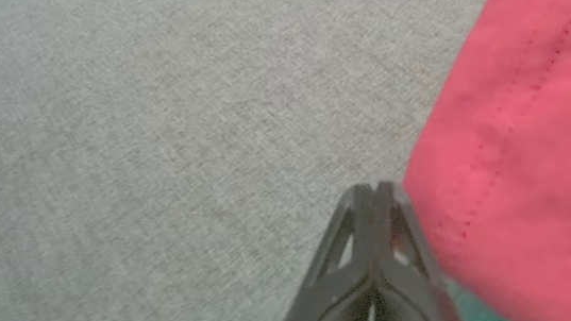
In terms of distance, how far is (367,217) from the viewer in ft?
0.292

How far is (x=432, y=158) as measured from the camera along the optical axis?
97 millimetres

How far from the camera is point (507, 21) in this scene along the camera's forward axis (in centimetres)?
9.8

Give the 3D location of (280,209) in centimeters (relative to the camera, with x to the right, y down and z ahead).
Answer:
(-0.1, 1.3, 14.1)

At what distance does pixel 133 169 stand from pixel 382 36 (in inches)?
3.58

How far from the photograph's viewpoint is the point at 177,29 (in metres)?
0.211

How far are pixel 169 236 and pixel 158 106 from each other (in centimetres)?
5.3

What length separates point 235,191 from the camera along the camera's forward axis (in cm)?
15.0

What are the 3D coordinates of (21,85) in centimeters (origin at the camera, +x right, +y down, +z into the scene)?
(-9.8, -2.8, 21.4)

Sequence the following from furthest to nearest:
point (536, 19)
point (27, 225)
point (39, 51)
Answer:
point (39, 51) → point (27, 225) → point (536, 19)

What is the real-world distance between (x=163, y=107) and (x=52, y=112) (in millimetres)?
44

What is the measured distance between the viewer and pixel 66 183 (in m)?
0.171

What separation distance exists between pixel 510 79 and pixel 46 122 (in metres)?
0.159

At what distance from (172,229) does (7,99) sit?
0.337 feet

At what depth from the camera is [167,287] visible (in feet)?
0.449

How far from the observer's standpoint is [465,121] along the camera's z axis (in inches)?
3.76

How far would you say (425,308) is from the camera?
0.070 meters

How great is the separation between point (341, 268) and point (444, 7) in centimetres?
13.2

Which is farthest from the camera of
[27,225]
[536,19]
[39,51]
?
[39,51]

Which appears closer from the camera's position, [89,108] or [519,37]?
[519,37]

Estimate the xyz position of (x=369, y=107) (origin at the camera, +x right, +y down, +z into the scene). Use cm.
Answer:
(2.5, -1.6, 15.7)

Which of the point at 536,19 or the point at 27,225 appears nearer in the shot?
the point at 536,19
